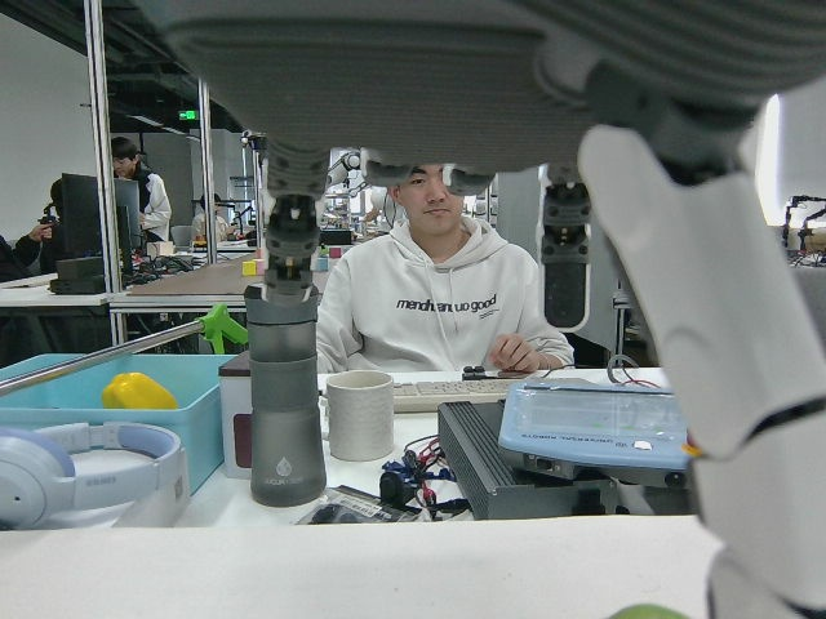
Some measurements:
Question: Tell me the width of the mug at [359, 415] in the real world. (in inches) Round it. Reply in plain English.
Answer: The real-world width of the mug at [359, 415] is close to 3 in.

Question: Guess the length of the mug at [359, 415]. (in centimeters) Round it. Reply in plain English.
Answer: The longest side of the mug at [359, 415] is approximately 12 cm.

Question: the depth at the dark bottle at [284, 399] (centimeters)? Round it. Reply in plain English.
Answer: In camera coordinates, the dark bottle at [284, 399] has a depth of 61 cm.

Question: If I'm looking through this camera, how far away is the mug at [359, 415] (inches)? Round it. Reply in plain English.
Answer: The mug at [359, 415] appears at a camera distance of 28 in.

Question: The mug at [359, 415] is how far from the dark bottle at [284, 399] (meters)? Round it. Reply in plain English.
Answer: The dark bottle at [284, 399] and the mug at [359, 415] sit about 0.14 m from each other.

